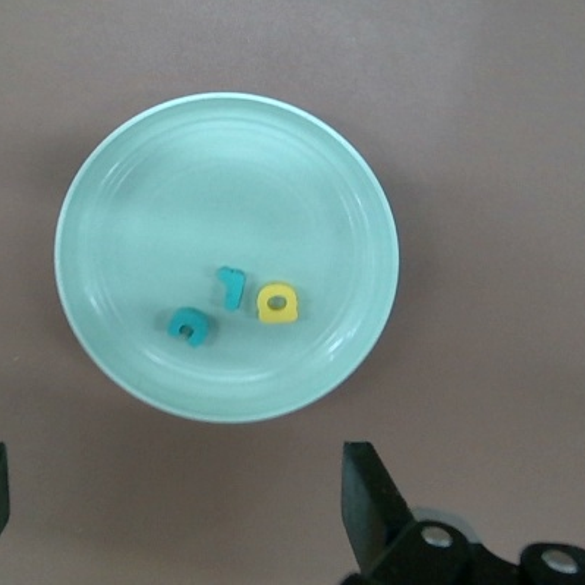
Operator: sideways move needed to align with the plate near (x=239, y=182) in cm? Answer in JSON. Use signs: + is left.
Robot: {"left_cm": -2.6}
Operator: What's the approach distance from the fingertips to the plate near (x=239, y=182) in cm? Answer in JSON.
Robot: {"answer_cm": 17.6}
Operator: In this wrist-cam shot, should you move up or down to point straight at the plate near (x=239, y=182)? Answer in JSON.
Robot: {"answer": "up"}
